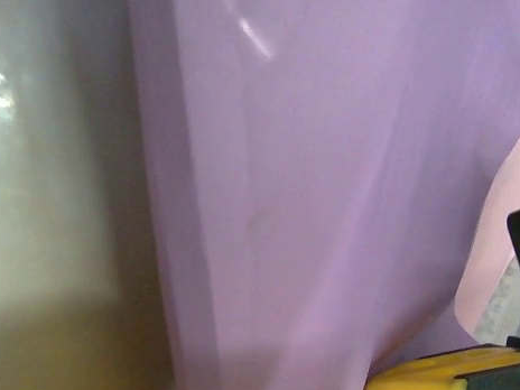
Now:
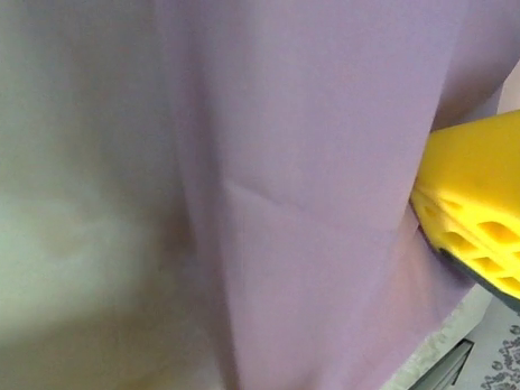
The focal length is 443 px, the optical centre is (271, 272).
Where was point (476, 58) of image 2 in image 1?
[399, 319]
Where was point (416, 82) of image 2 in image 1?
out of view
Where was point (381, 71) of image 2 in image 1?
out of view
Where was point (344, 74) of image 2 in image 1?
out of view
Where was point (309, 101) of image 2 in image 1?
out of view
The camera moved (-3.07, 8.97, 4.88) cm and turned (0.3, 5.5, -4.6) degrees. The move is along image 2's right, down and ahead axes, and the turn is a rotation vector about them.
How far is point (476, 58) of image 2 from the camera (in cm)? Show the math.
Same point in image 1: (399, 319)
Lens distortion: small
With the camera's turn undone = (399, 319) rotated by (-0.3, -5.5, 4.6) degrees = (350, 328)
Parallax in y = 328 - 58 = 270 px
Pixels from centre = 328 - 272 = 56 px
Depth = (focal length × move down - pixels from centre × move ahead) / parallax = (443 × 8.97 - 56 × 4.88) / 270 = (3973.71 - 273.28) / 270 = 3700.43 / 270 = 13.7 cm
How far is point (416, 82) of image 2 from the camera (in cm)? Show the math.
Same point in image 1: out of view, so can't triangulate
Depth by eye ≈ 10.2 cm
